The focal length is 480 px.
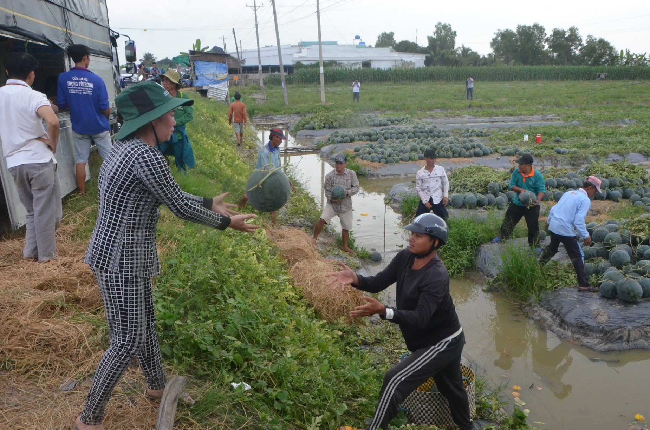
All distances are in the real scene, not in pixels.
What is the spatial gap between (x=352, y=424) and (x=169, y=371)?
1.51 m

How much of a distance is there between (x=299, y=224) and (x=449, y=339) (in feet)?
19.2

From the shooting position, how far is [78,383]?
347 cm

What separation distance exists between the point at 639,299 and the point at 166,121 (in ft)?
20.5

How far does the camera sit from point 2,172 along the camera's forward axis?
4925mm

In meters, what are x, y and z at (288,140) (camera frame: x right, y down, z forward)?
(-1.70, -3.54, 22.63)

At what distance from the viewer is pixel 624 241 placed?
743cm

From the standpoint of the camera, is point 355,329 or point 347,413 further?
point 355,329

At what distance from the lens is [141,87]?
8.72 ft

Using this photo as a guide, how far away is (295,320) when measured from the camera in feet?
15.6

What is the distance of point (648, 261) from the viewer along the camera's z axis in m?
6.56

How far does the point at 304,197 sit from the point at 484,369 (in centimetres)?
604

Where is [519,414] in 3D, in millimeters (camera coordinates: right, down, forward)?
(1749, 1798, 4296)

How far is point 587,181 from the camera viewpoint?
6.61 metres

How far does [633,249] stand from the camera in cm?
726

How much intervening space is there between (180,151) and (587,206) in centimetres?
571

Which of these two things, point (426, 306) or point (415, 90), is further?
point (415, 90)

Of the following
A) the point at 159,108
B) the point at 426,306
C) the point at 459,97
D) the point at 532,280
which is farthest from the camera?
the point at 459,97

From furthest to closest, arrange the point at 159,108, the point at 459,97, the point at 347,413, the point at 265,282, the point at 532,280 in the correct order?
the point at 459,97 > the point at 532,280 > the point at 265,282 > the point at 347,413 > the point at 159,108

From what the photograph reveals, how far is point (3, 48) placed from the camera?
7.59m

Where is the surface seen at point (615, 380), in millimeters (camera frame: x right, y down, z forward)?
(3246, 1852, 5320)

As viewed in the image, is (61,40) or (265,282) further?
(61,40)

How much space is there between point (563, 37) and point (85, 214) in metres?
83.6
